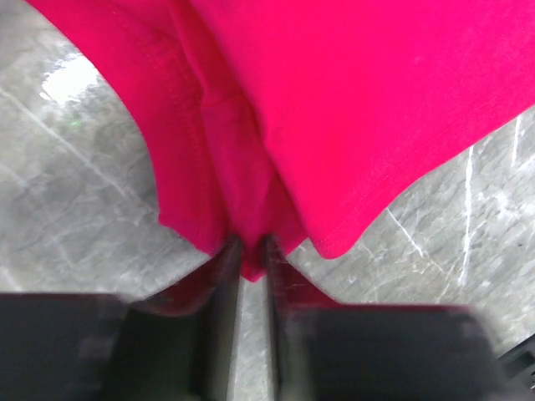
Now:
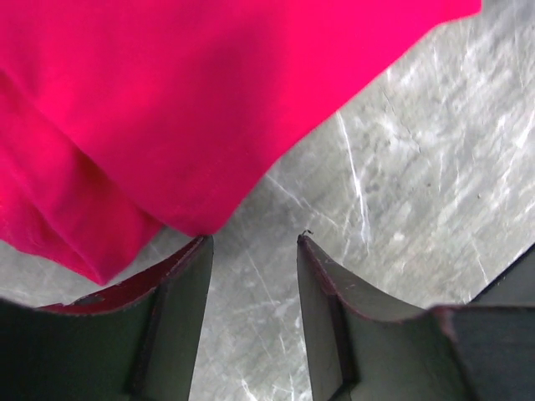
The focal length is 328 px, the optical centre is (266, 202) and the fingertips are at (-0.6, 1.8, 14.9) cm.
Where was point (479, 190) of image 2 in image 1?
out of view
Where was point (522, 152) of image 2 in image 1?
out of view
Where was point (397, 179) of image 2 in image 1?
[497, 239]
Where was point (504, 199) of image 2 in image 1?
out of view
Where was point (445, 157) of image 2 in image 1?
out of view
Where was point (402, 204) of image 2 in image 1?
[495, 258]
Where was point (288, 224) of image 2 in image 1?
[410, 270]
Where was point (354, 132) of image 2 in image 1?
[475, 203]
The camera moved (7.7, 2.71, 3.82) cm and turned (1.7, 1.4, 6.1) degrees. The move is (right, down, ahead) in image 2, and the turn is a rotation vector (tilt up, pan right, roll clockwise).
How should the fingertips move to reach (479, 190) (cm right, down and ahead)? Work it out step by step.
Match in image 1: out of view, so can't triangulate
Estimated depth ≈ 20.1 cm
Right of the camera ≈ 13.2 cm
Down from the camera ≈ -0.8 cm
From the fingertips = (right, down, depth) - fingertips = (13.2, -0.8, 20.1) - (-0.6, 1.8, 14.9) = (13.8, -2.6, 5.2) cm
If I closed now, would that point be between the fingertips? no
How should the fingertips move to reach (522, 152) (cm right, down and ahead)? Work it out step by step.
Match in image 1: out of view, so can't triangulate
Estimated depth ≈ 20.1 cm
Right of the camera ≈ 15.9 cm
Down from the camera ≈ -3.1 cm
From the fingertips = (right, down, depth) - fingertips = (15.9, -3.1, 20.1) - (-0.6, 1.8, 14.9) = (16.5, -4.9, 5.2) cm
If I closed now, would that point be between the fingertips? no
